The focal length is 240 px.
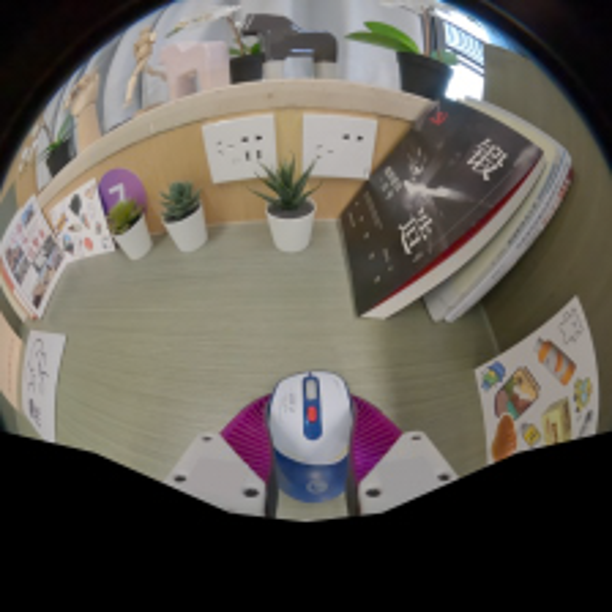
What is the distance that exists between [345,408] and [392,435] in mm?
33

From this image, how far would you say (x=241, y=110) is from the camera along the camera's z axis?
19.6 cm

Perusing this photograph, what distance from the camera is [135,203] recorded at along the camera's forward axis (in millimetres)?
257

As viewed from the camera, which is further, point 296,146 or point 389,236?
point 296,146

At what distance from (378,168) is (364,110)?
80 millimetres

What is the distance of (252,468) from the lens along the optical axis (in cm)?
7.6

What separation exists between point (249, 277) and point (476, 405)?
293 millimetres

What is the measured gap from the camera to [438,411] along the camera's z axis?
0.606ft

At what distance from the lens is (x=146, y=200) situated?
10.93 inches

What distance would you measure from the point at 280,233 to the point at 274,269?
0.141 ft

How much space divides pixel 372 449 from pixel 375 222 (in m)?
0.225

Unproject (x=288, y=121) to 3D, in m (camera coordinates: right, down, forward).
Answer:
(-0.021, -0.211, 0.213)

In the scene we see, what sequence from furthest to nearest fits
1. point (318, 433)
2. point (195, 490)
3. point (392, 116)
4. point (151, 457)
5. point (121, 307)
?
1. point (121, 307)
2. point (392, 116)
3. point (151, 457)
4. point (318, 433)
5. point (195, 490)

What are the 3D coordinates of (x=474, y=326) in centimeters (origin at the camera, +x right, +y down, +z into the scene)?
(20.3, 2.6, 23.6)

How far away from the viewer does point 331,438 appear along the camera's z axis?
0.112 m

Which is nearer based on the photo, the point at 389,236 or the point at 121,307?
the point at 389,236

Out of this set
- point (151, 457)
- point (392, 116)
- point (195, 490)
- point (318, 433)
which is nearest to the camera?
point (195, 490)

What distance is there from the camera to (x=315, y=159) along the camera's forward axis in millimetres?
253

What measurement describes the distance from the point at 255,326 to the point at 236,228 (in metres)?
0.171

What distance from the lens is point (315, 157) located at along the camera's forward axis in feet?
0.821

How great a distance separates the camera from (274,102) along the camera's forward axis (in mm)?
192

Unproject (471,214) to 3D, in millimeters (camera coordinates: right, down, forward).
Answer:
(119, -66, 133)

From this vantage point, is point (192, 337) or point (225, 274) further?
point (225, 274)
